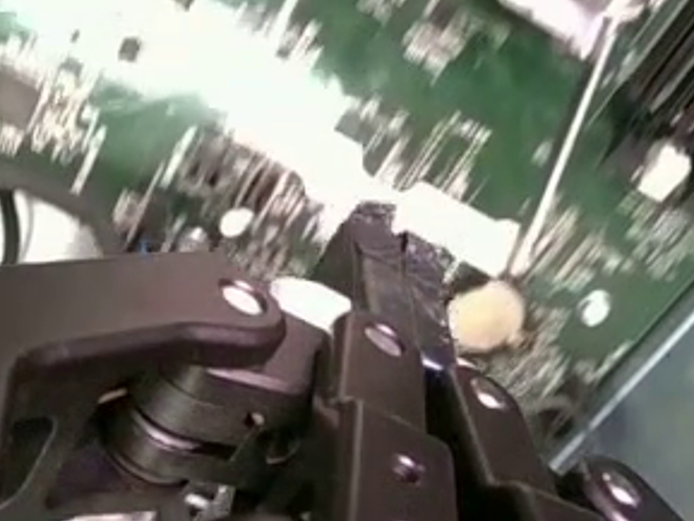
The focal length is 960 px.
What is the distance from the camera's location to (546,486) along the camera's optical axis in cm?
11.3

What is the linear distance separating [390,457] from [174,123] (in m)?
0.143

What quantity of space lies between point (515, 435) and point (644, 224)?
0.123 m

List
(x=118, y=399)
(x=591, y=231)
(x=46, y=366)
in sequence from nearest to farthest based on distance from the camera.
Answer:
(x=46, y=366) → (x=118, y=399) → (x=591, y=231)

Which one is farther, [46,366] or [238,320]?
[238,320]

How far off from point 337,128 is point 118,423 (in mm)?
125

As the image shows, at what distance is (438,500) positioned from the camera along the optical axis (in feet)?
0.298

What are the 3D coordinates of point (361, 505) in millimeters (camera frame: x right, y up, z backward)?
(1, -22, -83)

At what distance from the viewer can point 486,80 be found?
21.4 cm

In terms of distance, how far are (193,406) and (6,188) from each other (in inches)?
5.25

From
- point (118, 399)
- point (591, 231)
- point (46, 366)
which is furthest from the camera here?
point (591, 231)

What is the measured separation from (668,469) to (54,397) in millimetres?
189

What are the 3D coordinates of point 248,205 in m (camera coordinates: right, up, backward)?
(-0.023, 0.013, -0.226)

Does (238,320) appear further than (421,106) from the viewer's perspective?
No

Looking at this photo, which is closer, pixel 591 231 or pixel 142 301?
pixel 142 301

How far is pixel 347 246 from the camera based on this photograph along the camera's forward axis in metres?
0.155

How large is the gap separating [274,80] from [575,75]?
0.065 m

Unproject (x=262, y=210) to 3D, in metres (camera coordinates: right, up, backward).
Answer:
(-0.020, 0.012, -0.229)

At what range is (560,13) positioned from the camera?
0.669ft

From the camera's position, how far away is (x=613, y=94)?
0.215 m

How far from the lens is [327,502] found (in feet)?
0.280

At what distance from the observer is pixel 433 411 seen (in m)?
0.123

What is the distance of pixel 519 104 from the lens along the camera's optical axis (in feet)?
0.711
